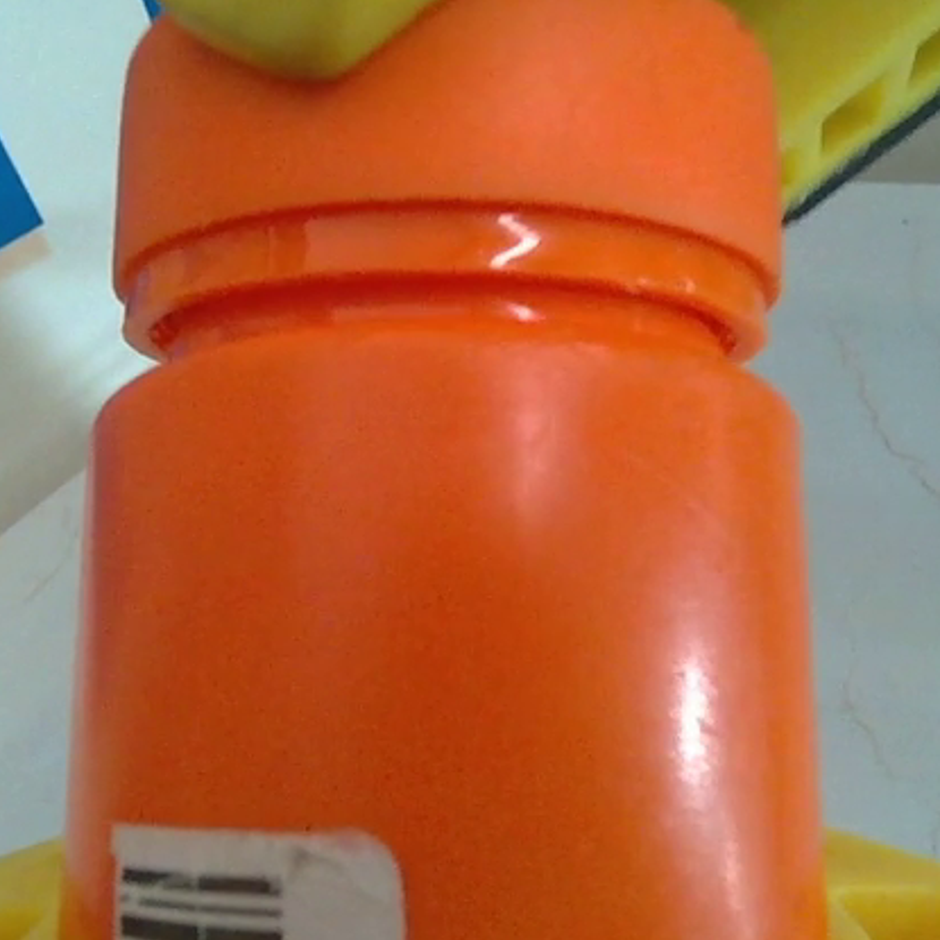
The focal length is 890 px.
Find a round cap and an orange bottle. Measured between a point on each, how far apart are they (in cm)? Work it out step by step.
Round cap: at (587, 94), depth ≈ 5.2 cm
Orange bottle: at (445, 773), depth ≈ 4.9 cm
Gap across the image ≈ 4.0 cm
Depth gap = 5.2 − 4.9 = 0.3 cm
Distance = √(gap across the image² + depth gap²) = √(4.0² + 0.3²) = 4.0 cm
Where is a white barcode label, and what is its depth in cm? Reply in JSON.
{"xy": [259, 938], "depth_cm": 4.9}
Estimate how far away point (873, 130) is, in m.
0.094
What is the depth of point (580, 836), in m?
0.049
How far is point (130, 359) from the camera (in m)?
0.581
